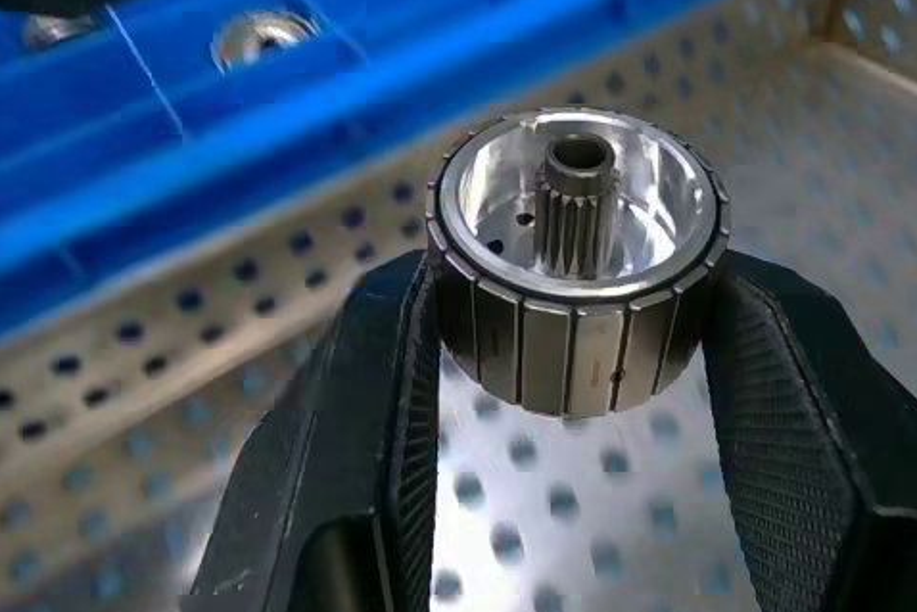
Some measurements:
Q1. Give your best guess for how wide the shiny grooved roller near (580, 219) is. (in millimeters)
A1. Close to 32 millimeters.

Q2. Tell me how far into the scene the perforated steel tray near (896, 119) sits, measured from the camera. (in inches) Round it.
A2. The perforated steel tray near (896, 119) sits about 10 inches away.

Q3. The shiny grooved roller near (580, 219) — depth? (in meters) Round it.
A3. Around 0.09 meters.

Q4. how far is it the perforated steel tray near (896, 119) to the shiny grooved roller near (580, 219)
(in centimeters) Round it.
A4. Around 20 centimeters.

